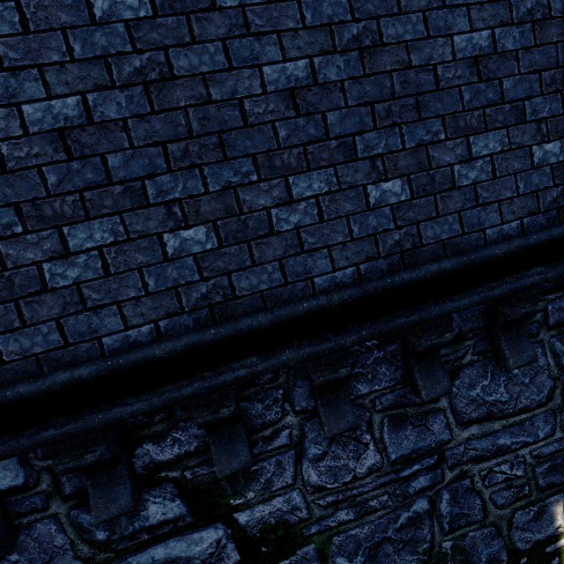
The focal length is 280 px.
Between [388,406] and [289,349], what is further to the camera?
[388,406]

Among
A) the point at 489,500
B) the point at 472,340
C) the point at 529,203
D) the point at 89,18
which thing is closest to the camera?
the point at 89,18

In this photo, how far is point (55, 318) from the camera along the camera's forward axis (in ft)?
5.97

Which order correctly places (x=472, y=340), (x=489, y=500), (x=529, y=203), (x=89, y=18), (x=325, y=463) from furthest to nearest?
(x=489, y=500), (x=472, y=340), (x=325, y=463), (x=529, y=203), (x=89, y=18)

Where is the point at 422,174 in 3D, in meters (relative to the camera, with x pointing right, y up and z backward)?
(1.09, 0.84, -2.18)

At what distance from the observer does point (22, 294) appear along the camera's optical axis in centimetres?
178

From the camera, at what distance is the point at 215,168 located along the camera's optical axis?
6.29ft

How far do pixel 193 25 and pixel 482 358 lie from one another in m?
3.85

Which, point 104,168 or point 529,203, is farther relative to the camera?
point 529,203

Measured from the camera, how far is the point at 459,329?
9.59 feet

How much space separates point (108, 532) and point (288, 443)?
5.65 feet

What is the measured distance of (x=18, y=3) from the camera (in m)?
1.66

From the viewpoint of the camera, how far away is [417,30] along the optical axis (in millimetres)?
2088

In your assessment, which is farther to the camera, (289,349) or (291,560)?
(291,560)

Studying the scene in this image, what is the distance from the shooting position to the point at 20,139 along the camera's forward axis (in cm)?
171

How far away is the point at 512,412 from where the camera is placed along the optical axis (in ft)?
10.2

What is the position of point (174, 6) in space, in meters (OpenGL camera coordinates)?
(-0.69, 1.76, -1.80)

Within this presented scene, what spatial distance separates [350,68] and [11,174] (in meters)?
2.33

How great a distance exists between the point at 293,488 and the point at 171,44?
374 centimetres

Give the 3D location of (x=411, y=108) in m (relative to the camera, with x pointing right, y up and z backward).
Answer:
(0.97, 1.30, -2.12)

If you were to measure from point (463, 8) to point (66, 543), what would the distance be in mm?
5385

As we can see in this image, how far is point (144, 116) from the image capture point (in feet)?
5.97

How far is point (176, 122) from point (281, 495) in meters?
3.30
